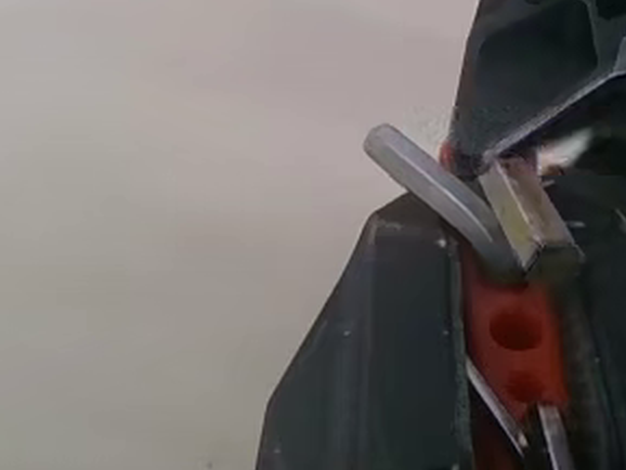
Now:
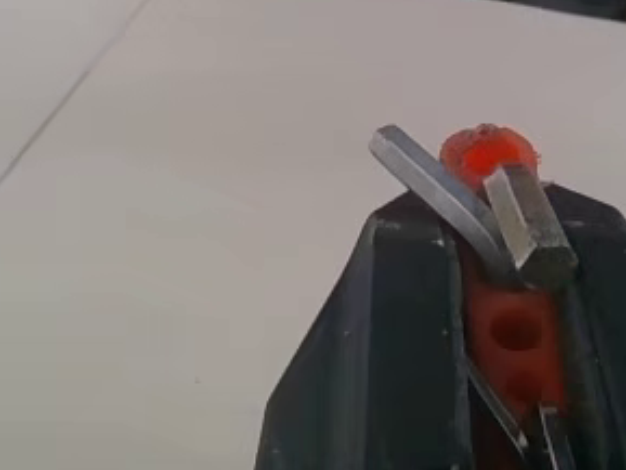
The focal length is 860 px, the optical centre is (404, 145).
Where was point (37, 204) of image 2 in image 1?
out of view
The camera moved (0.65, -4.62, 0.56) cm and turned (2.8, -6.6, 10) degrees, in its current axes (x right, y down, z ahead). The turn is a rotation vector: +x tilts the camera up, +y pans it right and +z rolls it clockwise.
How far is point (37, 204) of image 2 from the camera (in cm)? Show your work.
Same point in image 1: out of view, so can't triangulate
Estimated depth ≈ 35.4 cm
